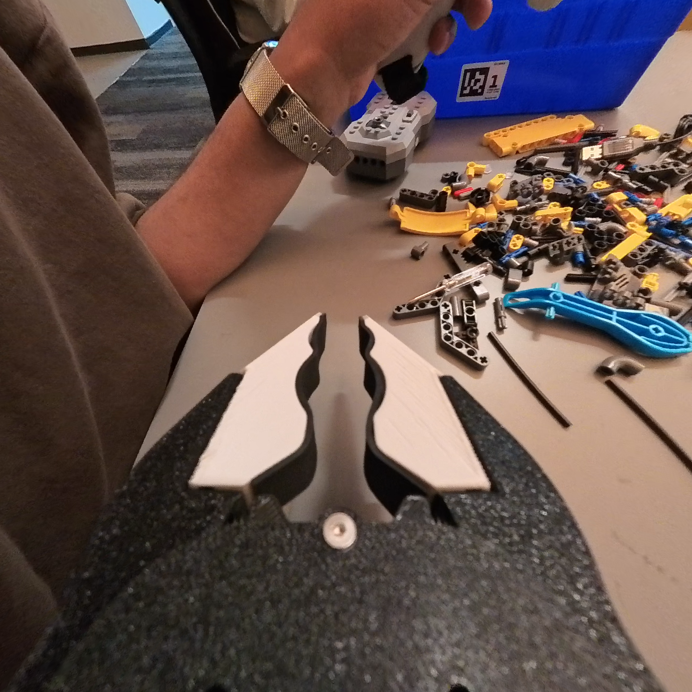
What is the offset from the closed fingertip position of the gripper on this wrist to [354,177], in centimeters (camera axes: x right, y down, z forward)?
(0.9, -14.8, 12.8)

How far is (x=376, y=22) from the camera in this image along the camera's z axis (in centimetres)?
14.6

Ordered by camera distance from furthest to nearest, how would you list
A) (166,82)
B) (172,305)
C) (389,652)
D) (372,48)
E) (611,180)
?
(166,82), (611,180), (172,305), (372,48), (389,652)

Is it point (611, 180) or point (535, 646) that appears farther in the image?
point (611, 180)

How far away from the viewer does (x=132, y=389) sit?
0.558 ft

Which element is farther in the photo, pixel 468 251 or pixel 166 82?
pixel 166 82

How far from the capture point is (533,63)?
0.853 ft

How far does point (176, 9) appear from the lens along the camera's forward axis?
60.6 centimetres

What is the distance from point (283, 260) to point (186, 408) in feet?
0.436

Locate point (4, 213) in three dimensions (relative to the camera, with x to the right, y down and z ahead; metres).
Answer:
(-0.134, -0.052, 0.114)

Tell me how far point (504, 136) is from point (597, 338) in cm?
21.5

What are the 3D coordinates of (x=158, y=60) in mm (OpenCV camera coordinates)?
(-1701, -2595, 2638)

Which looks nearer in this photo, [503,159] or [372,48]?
[372,48]

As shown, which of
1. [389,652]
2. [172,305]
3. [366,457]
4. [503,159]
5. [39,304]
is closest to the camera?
[389,652]

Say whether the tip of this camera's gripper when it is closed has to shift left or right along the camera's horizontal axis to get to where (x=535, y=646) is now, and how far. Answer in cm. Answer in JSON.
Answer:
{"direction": "right", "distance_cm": 2.6}

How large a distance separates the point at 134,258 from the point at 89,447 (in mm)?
107

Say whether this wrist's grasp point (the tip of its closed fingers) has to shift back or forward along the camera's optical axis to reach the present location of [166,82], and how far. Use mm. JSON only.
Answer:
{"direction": "forward", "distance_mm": 2210}

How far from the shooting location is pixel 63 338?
13.3 centimetres

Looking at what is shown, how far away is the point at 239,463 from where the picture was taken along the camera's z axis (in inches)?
2.65

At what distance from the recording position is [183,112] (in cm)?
205.3

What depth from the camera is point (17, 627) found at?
113 millimetres

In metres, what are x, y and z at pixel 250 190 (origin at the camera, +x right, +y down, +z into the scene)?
(-0.065, -0.105, 0.197)

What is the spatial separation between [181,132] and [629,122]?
243.7 centimetres

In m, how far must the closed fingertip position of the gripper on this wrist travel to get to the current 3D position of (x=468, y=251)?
0.121

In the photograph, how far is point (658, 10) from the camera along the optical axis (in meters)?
0.222

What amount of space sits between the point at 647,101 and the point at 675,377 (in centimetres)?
30.6

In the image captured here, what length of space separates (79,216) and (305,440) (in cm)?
16.5
